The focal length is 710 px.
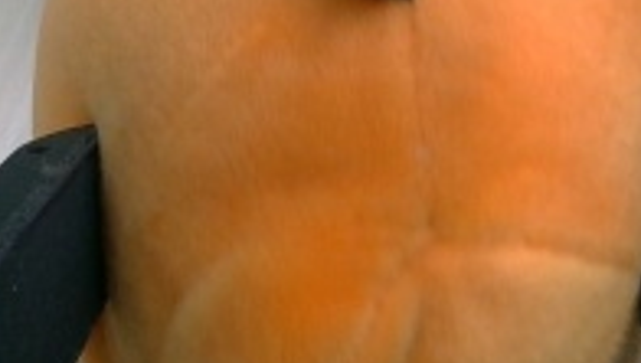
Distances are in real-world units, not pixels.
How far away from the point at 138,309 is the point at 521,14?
5.3cm

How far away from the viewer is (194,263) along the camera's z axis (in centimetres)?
7.7

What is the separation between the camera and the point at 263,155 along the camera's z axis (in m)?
0.07

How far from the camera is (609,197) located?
7.6 centimetres

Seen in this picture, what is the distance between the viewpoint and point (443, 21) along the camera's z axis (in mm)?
69

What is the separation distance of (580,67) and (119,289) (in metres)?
0.06

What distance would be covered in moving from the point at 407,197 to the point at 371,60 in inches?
0.56

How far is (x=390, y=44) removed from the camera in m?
0.07

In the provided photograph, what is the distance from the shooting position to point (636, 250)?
80 millimetres

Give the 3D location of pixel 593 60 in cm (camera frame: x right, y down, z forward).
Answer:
(2.8, -1.3, 7.3)

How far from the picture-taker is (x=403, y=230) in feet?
0.24

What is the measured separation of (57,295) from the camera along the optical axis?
75 mm

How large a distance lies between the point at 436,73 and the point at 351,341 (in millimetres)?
27

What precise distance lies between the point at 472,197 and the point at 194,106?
0.03m

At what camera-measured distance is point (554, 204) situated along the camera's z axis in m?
0.07

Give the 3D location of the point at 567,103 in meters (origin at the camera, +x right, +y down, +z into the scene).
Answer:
(0.025, -0.008, 0.072)

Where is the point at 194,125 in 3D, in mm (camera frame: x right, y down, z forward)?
(-13, -6, 75)
